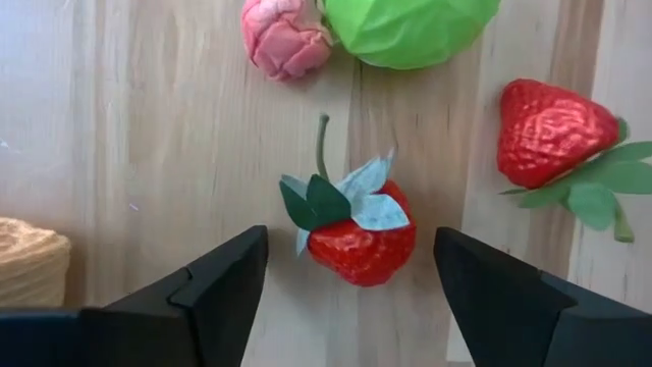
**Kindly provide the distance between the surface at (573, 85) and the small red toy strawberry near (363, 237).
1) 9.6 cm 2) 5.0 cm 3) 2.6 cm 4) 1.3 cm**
1

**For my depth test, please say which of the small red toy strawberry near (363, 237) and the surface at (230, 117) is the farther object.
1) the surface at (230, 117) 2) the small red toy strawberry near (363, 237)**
1

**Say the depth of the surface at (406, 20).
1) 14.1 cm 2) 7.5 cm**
2

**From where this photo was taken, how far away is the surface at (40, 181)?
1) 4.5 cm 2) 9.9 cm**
2

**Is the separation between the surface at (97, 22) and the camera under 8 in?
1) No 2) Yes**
2

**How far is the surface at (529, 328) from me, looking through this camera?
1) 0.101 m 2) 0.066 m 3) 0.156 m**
2

